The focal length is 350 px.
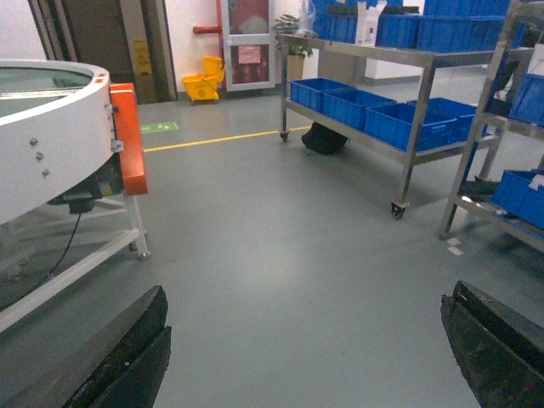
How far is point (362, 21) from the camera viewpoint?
2.043 m

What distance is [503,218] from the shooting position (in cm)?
154.9

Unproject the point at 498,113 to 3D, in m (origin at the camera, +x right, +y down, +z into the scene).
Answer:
(0.976, -0.446, 1.521)

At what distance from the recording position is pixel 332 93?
2584 millimetres

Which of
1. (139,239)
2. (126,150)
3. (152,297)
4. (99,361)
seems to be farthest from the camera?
(139,239)

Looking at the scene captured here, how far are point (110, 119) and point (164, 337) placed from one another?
1.376 m

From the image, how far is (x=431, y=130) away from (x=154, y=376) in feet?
6.661

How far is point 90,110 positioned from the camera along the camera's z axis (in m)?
1.111

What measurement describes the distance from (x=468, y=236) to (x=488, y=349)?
206.3 centimetres

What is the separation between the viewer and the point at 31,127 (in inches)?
35.86

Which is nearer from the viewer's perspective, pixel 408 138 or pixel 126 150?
pixel 126 150

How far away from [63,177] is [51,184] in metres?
0.043

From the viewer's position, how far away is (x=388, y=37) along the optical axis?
2.082 meters

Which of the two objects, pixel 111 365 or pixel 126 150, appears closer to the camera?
pixel 111 365

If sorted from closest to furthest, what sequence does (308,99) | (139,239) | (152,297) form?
(152,297) < (139,239) < (308,99)

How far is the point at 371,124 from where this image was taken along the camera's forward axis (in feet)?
6.932

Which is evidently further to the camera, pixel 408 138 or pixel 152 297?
pixel 408 138

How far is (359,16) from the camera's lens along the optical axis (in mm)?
2059

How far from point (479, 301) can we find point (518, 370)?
17mm

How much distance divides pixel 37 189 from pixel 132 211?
2.042 feet

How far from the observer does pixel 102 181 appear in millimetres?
1304

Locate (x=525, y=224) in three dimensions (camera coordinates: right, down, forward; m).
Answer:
(1.199, 0.057, 1.665)

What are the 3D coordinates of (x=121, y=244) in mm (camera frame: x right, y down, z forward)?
(-709, 141, 1546)
